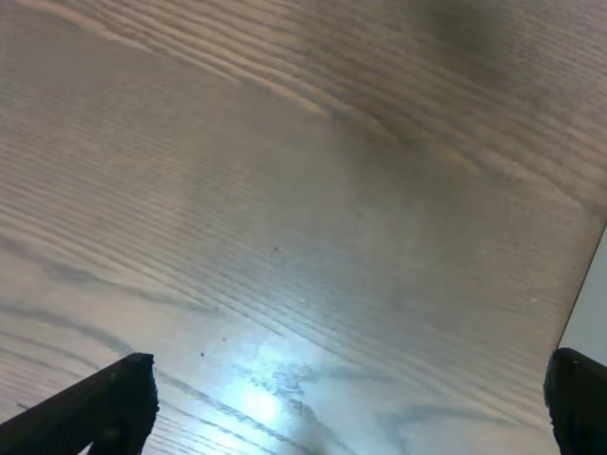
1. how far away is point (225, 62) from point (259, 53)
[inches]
roughly 1.1in
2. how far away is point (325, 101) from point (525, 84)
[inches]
roughly 6.5in
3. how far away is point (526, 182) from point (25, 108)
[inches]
roughly 16.4in
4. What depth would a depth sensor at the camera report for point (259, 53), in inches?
roughly 13.4in
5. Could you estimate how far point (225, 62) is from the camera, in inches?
roughly 13.5in
